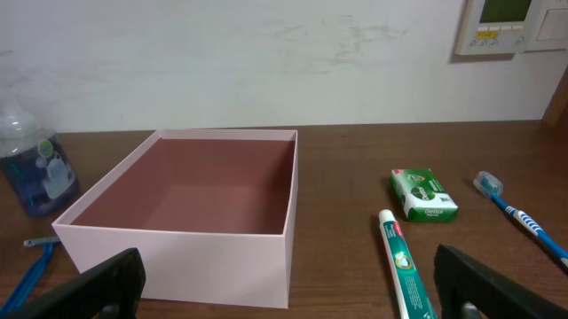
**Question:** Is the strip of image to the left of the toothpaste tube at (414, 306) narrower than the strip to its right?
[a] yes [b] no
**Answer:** [b] no

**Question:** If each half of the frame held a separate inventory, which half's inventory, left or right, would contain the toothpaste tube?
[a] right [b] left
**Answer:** [a] right

